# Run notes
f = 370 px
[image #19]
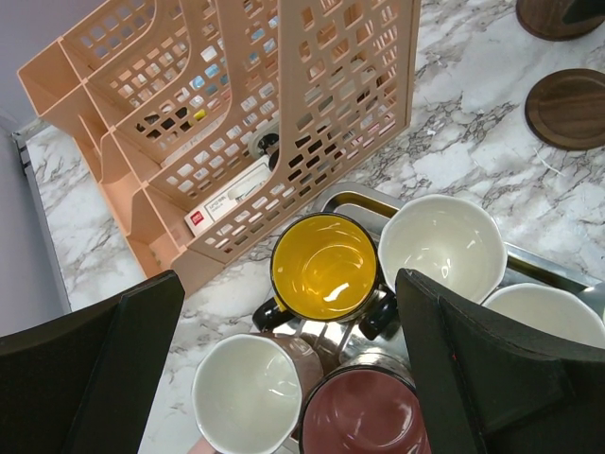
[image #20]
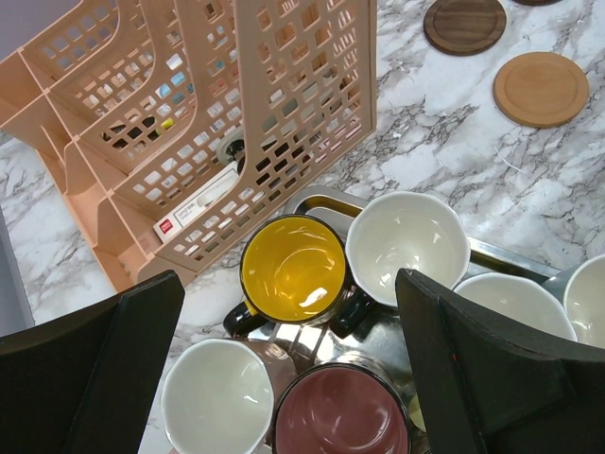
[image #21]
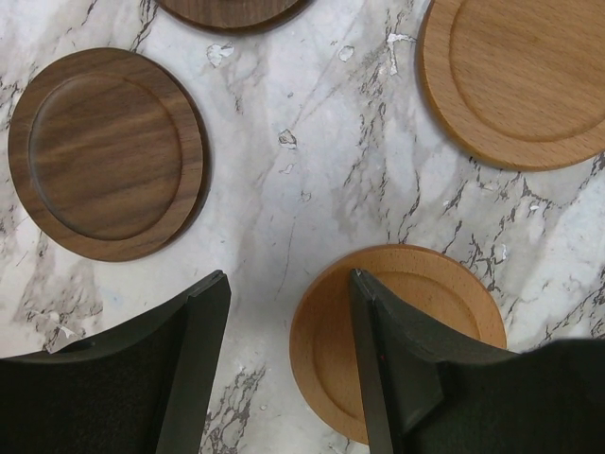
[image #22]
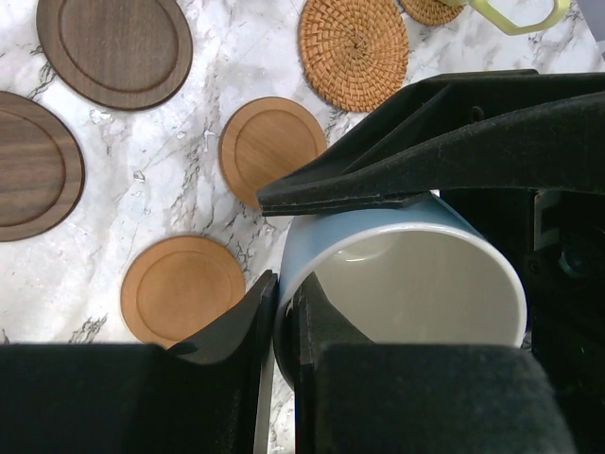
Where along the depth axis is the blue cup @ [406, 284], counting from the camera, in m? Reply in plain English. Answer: Approximately 0.18 metres.
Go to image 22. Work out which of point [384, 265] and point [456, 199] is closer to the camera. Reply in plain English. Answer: Going with point [456, 199].
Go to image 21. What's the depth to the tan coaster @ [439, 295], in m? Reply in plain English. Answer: Its depth is about 0.15 metres.
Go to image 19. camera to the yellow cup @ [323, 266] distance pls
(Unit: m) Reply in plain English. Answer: Close to 0.38 metres.
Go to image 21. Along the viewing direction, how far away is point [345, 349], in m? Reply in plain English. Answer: Around 0.16 metres.
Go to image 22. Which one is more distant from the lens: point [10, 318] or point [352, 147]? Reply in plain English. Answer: I think point [10, 318].
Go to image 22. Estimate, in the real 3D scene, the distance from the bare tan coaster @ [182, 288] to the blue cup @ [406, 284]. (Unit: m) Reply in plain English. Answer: Looks like 0.17 metres.
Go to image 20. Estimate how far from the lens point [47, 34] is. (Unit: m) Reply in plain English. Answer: Maybe 0.43 metres.
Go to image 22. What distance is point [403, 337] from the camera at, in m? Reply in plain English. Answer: It's 0.17 metres away.
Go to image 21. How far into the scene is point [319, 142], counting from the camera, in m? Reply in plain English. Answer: Roughly 0.15 metres from the viewpoint.
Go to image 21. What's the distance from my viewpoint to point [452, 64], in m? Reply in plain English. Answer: Approximately 0.14 metres.
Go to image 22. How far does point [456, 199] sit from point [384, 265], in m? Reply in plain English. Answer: Best guess: 0.06 metres.
